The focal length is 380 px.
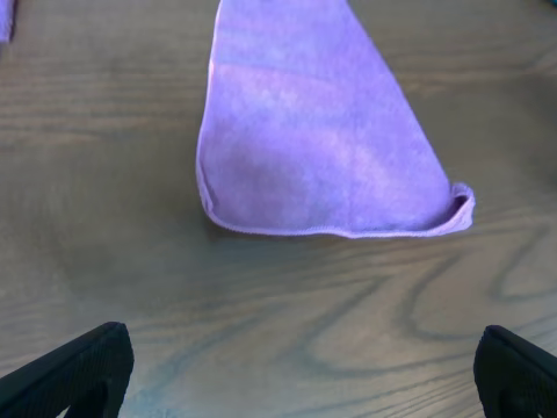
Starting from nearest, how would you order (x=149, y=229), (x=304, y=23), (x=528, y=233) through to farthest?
(x=149, y=229) → (x=528, y=233) → (x=304, y=23)

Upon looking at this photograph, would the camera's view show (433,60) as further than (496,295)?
Yes

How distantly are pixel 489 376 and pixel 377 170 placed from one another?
274mm

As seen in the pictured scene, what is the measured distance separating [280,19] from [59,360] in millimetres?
412

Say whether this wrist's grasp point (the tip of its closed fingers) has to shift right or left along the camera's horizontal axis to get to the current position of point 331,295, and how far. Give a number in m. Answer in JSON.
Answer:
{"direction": "right", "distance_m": 0.040}

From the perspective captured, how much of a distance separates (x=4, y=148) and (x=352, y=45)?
1.105 ft

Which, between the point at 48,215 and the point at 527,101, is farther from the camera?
the point at 527,101

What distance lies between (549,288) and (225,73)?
0.375 meters

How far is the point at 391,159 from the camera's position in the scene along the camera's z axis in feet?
1.147

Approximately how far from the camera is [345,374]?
289mm

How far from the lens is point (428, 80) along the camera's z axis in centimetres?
41.9

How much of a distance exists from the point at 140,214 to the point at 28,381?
0.255m

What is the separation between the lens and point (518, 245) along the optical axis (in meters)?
0.358

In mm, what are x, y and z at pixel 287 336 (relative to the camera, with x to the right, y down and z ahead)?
(7, 99, 293)

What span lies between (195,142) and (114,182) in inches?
3.00

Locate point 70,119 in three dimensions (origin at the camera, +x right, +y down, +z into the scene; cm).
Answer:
(-17.8, -7.7, 33.1)

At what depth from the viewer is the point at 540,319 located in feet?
1.089

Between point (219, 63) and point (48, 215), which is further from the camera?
point (219, 63)

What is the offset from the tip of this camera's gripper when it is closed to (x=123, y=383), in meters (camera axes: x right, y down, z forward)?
(-0.043, 0.010, 0.000)

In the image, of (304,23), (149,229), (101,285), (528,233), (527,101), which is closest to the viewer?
(101,285)

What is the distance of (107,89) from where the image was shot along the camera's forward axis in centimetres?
34.7

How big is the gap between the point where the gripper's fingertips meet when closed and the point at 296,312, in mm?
212

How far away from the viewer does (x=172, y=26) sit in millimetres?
387

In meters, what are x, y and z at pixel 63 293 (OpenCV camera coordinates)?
(-0.155, 0.061, 0.280)

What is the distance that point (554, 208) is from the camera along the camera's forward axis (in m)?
0.381

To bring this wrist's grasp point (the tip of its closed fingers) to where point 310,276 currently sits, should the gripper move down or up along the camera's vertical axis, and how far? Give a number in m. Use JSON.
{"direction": "down", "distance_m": 0.023}

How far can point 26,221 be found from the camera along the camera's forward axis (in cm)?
29.5
